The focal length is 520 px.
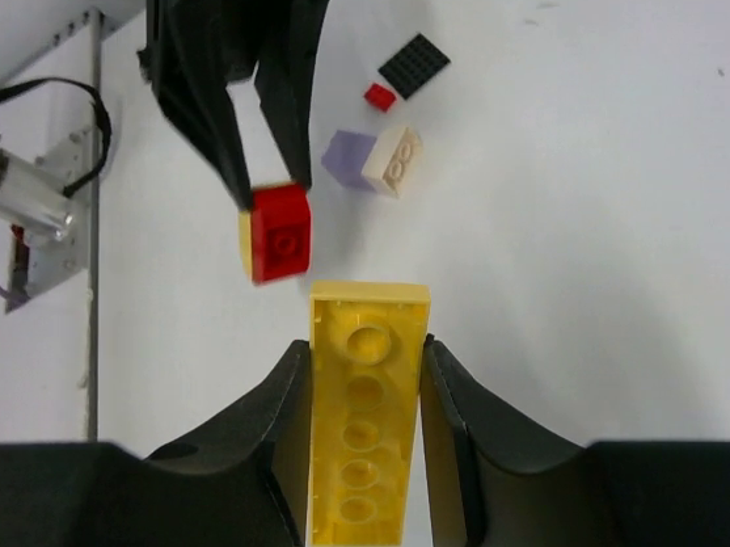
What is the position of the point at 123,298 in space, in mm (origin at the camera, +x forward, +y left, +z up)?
(498, 232, -24)

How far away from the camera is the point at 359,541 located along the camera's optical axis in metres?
0.168

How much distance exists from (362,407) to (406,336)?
0.026m

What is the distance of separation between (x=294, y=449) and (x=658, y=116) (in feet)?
1.081

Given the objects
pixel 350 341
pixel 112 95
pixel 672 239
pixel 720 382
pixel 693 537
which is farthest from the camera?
pixel 112 95

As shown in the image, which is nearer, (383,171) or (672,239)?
(672,239)

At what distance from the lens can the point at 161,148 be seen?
55.6 cm

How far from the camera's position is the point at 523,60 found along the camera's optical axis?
38.4cm

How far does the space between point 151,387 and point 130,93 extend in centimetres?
37.7

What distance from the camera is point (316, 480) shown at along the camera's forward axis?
0.518 ft

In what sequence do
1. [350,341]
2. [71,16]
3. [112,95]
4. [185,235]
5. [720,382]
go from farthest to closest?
[71,16] > [112,95] > [185,235] > [720,382] > [350,341]

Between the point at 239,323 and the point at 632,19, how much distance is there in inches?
14.51

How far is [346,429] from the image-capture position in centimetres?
15.0

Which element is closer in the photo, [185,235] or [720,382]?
[720,382]

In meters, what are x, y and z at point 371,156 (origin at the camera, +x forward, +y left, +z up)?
(0.377, -0.005, 0.085)

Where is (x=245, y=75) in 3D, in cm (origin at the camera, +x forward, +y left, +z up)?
(31.1, 7.1, 11.9)

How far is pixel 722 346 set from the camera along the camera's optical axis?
0.870 feet

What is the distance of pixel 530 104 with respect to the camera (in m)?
0.369

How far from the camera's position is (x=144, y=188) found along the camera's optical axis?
54.6 cm

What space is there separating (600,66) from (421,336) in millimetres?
307

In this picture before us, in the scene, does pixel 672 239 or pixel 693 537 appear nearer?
pixel 693 537

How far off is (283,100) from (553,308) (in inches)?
7.91

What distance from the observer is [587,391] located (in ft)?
0.944
